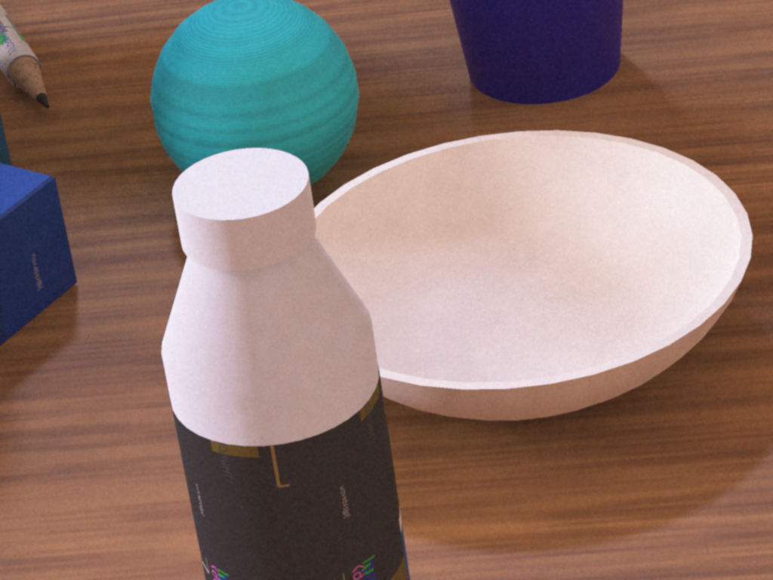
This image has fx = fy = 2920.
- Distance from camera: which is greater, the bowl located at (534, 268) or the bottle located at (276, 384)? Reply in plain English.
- The bowl, it's more distant.
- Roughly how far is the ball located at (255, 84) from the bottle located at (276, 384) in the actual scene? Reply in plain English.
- Around 22.5cm.
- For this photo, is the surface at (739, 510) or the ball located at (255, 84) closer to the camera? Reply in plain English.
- The surface at (739, 510) is the nearer one.
